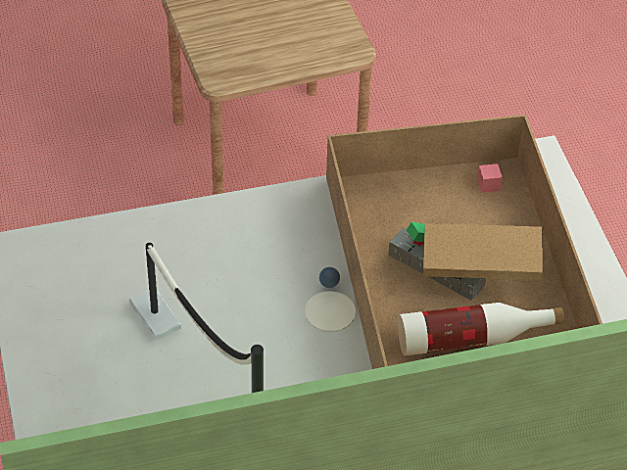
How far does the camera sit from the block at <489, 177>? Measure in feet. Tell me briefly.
10.7 feet or so.
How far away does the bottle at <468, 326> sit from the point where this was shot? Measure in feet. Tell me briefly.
Roughly 9.7 feet from the viewpoint.
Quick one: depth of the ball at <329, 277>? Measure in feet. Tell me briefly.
About 10.1 feet.
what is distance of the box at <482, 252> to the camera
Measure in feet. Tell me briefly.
10.0 feet or so.
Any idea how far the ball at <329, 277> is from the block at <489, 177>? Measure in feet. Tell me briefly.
Roughly 1.3 feet.
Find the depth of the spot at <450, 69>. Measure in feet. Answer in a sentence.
The depth is 15.1 feet.
